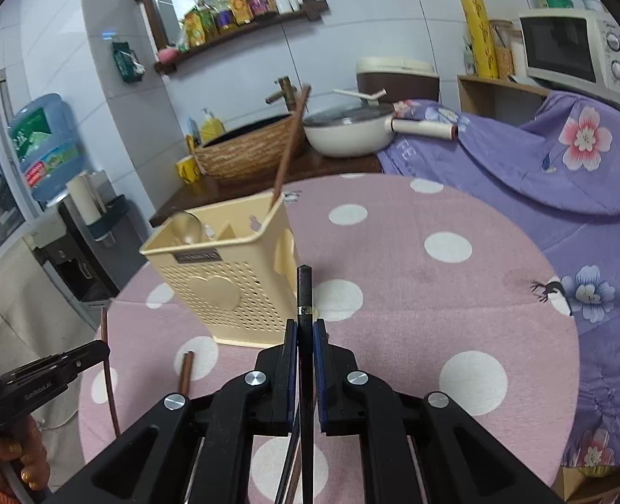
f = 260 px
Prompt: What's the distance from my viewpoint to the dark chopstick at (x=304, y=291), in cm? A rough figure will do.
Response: Roughly 13 centimetres.

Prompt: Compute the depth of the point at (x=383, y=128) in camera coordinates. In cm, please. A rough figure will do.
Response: Roughly 63 centimetres.

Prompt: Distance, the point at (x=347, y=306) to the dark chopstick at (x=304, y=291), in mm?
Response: Roughly 189 millimetres.

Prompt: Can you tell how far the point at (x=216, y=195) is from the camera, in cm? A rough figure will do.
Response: Roughly 77 centimetres.

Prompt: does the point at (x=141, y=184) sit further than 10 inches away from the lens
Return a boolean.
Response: True

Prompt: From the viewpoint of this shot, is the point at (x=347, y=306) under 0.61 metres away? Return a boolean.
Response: True

